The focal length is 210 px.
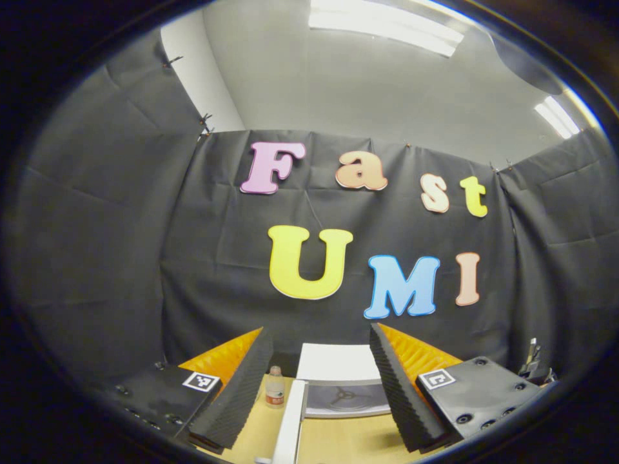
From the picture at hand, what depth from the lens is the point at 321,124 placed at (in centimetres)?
251.1

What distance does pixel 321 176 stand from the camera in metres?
0.993

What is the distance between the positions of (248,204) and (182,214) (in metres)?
0.326

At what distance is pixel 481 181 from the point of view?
98.3 cm

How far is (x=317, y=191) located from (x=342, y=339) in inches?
30.03

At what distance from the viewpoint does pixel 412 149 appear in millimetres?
1063

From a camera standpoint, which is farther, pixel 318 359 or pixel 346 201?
pixel 346 201

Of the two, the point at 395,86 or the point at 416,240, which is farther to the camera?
the point at 395,86

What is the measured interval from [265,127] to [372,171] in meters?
2.484

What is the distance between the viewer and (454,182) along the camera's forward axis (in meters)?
0.984

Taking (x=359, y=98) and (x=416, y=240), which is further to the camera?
(x=359, y=98)

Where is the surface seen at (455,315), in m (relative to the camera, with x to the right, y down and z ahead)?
(0.710, 0.465, 0.744)

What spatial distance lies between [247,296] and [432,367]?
77.2 cm

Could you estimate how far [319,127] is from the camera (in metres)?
2.566

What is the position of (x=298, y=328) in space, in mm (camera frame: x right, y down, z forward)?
(-48, 430, 725)

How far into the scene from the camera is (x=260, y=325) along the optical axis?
0.714 metres

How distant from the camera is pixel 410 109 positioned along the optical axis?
1.857m

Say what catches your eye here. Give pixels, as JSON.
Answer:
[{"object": "turntable", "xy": [346, 394]}]
